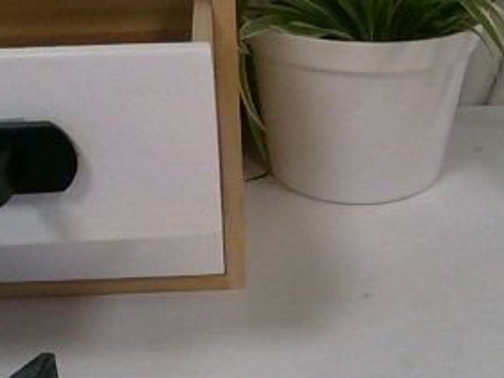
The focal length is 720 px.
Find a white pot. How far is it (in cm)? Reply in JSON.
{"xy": [362, 114], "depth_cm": 48.8}
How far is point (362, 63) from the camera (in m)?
0.46
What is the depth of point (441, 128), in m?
0.53
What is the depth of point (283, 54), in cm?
47.9
